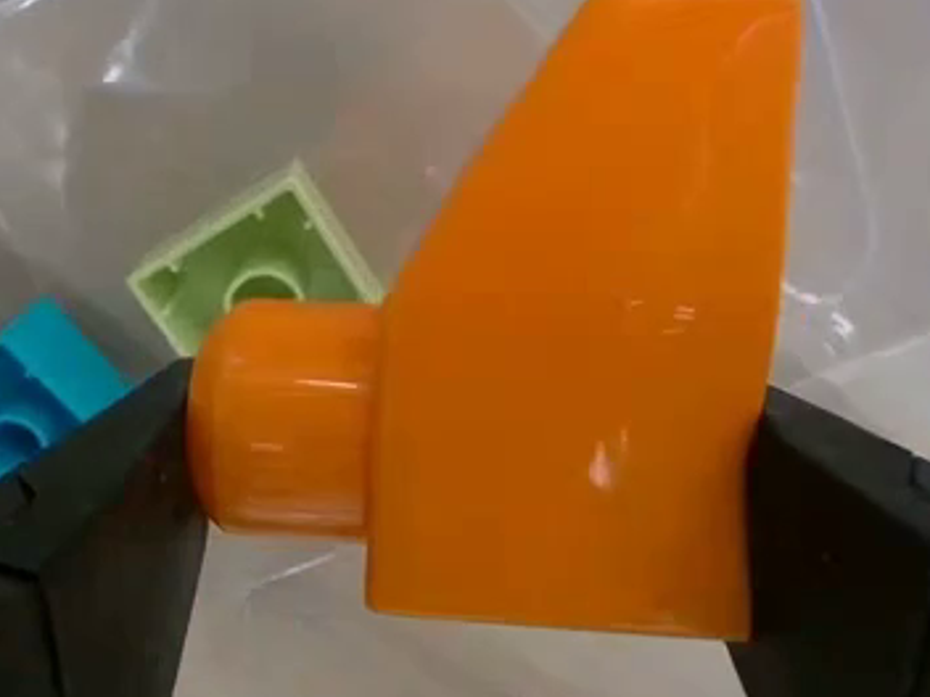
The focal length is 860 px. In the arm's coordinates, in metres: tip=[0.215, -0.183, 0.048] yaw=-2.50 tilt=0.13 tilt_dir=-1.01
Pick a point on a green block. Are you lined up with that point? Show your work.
Green block: pixel (268, 249)
Spot straight below the gripper: (454, 402)
Error right in the image ≈ -0.027 m
Error up in the image ≈ 0.011 m
Image right, in the arm's axes = (cos(yaw), sin(yaw)) = (cos(-2.50), sin(-2.50)) = (-0.801, -0.598)
Image up, in the arm's axes = (-sin(yaw), cos(yaw)) = (0.598, -0.801)
Move = error right * image right + error up * image up = -0.027 * (-0.801, -0.598) + 0.011 * (0.598, -0.801) = (0.028, 0.007) m
Target = tip + move = (0.215, -0.183) + (0.028, 0.007) = (0.243, -0.176) m
Distance to move = sqrt(0.028^2 + 0.007^2) = 0.029 m
Lined up (within 0.02 m)? 0.029 >= 0.02, so no
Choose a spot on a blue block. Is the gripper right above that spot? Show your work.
Blue block: pixel (40, 381)
Spot straight below the gripper: (454, 402)
Error right in the image ≈ -0.066 m
Error up in the image ≈ -0.012 m, after correcting for the viewing angle (in raw pixels, the point is above the landing spot)
Image right, in the arm's axes = (cos(yaw), sin(yaw)) = (cos(-2.50), sin(-2.50)) = (-0.801, -0.598)
Image up, in the arm's axes = (-sin(yaw), cos(yaw)) = (0.598, -0.801)
Move = error right * image right + error up * image up = -0.066 * (-0.801, -0.598) + (-0.012) * (0.598, -0.801) = (0.046, 0.049) m
Target = tip + move = (0.215, -0.183) + (0.046, 0.049) = (0.261, -0.134) m
Distance to move = sqrt(0.046^2 + 0.049^2) = 0.067 m
Lined up (within 0.02 m)? 0.067 >= 0.02, so no
